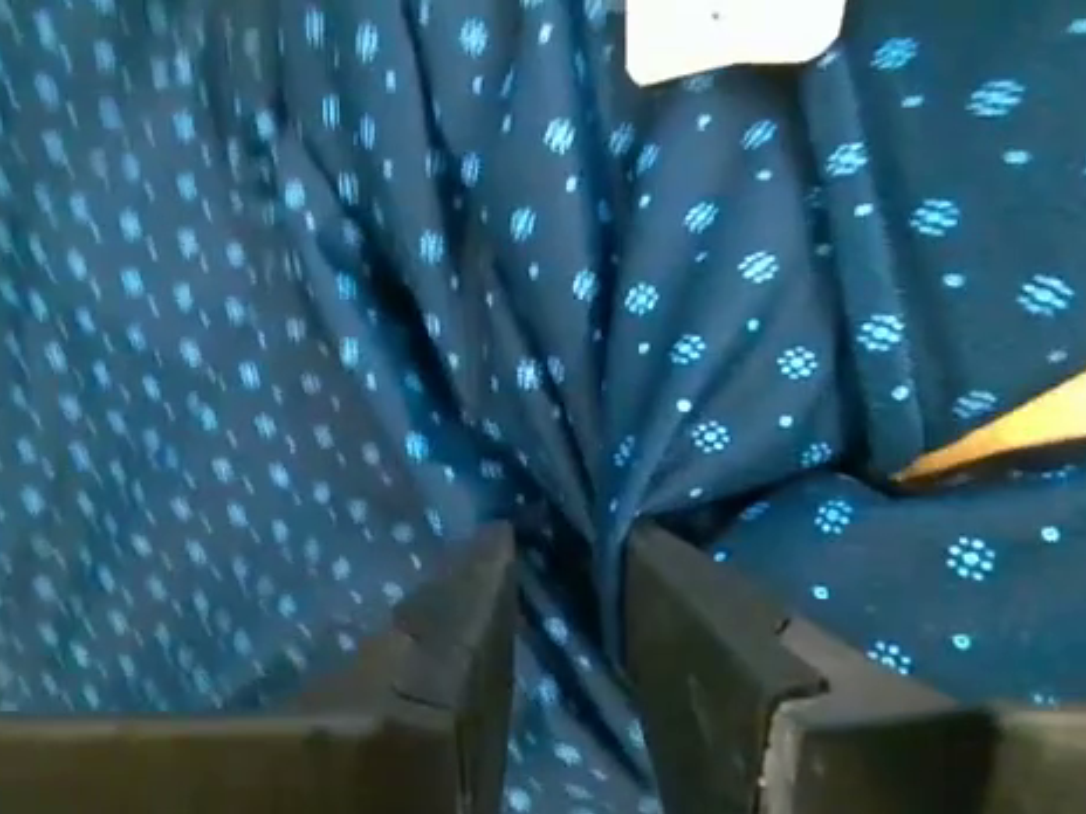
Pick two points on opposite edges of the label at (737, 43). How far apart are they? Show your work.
Physical span ≈ 3.1 cm
Endpoints: (628, 43), (832, 43)
Span in pixels = 832 - 628 = 204 px
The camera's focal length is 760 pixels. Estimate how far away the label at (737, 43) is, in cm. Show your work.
Distance from the camera = focal length * physical span / span in pixels = 760 * 3.1 / 204 = 11.5 cm
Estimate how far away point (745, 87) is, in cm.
12.2
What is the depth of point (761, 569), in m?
0.126
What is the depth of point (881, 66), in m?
0.117
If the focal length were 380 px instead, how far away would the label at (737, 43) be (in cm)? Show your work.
Distance from the camera = focal length * physical span / span in pixels = 380 * 3.1 / 204 = 5.8 cm
